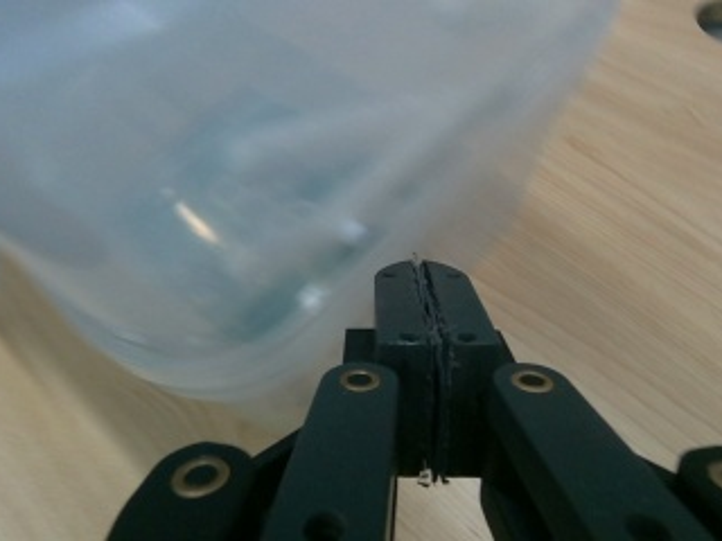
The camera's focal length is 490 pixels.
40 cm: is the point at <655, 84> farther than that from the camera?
No.

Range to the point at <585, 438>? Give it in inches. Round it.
Approx. 2 in.

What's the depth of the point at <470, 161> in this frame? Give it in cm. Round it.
Approx. 26 cm.

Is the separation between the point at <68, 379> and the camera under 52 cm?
Yes.

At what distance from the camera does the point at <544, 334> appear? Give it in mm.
Approx. 214 mm.

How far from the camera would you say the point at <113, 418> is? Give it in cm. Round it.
Approx. 21 cm.

